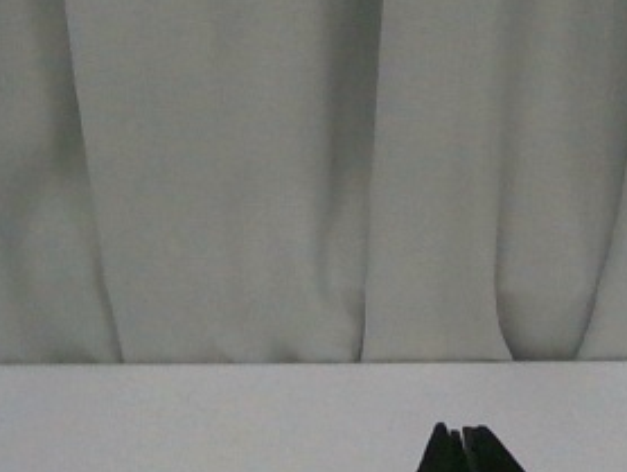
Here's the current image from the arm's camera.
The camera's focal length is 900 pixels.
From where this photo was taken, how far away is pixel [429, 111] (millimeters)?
Around 408 mm.
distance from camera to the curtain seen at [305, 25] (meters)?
About 0.400 m.
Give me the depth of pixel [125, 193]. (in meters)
It's roughly 0.446 m from the lens.
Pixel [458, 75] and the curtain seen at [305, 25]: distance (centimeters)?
Best guess: 7.1 cm.
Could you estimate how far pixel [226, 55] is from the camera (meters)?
About 0.403 m from the camera.
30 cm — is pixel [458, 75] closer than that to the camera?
no
